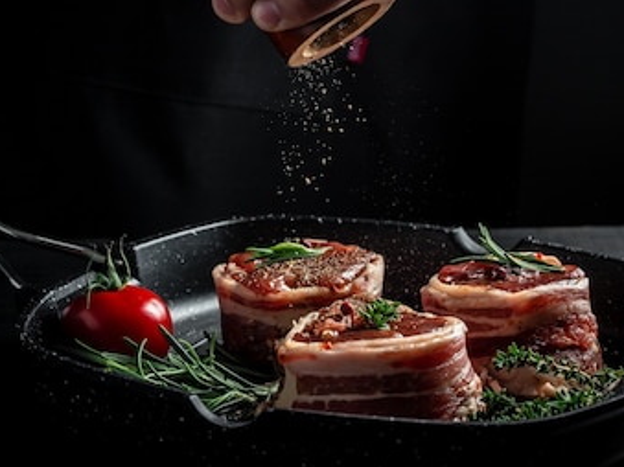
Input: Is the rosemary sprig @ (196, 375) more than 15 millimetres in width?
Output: yes
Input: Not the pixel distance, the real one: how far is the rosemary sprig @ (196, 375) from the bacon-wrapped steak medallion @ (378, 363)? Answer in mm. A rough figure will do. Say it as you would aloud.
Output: one hundred one millimetres
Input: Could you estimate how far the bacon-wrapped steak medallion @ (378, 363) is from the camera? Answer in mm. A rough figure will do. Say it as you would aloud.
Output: eight hundred seventy-eight millimetres
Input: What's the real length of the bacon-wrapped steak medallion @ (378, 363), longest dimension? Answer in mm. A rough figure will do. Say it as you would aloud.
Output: seventy-eight millimetres
